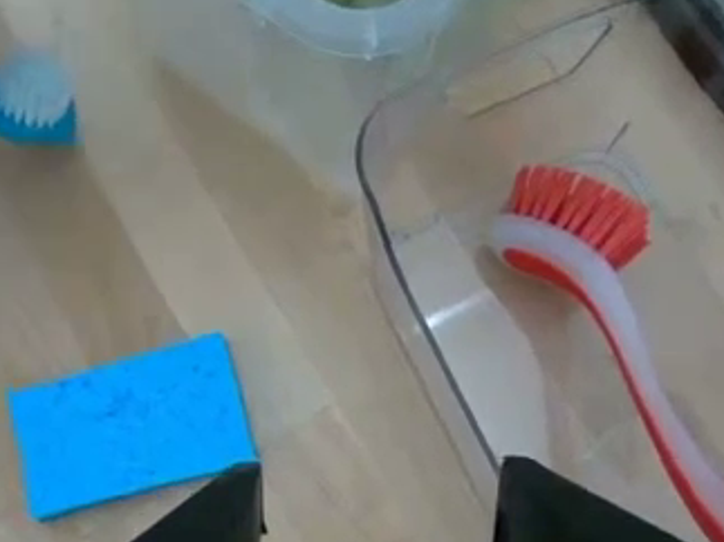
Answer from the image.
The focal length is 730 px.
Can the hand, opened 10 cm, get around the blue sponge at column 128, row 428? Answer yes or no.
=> Yes
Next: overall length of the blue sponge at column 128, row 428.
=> 10.3 cm
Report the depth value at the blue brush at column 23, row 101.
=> 34.2 cm
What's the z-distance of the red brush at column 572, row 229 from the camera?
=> 31.2 cm
